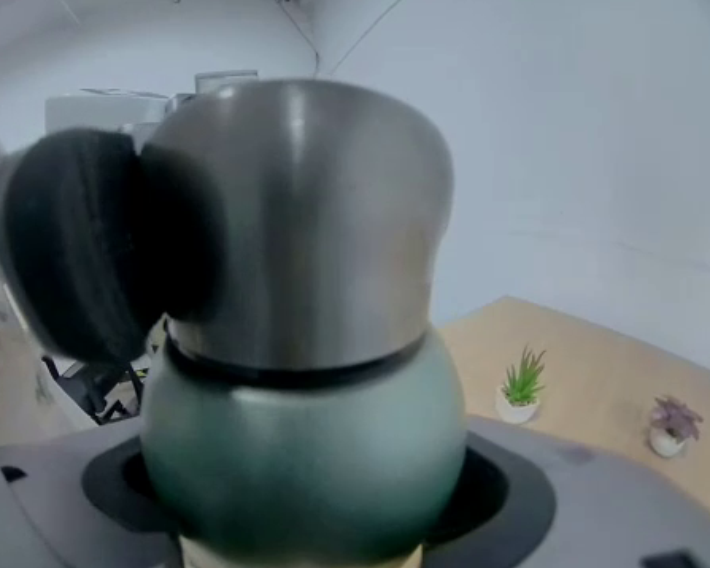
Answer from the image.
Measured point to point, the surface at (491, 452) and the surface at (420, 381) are 0.046 metres apart.
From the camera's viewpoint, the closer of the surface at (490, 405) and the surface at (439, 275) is the surface at (490, 405).
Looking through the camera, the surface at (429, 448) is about 0.063 metres away.
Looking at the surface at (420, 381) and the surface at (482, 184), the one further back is the surface at (482, 184).
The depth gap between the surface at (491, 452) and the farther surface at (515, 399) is 0.244 metres.
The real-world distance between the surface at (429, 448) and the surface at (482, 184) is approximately 1.019 metres.
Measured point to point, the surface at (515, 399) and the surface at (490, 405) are 0.063 metres apart.
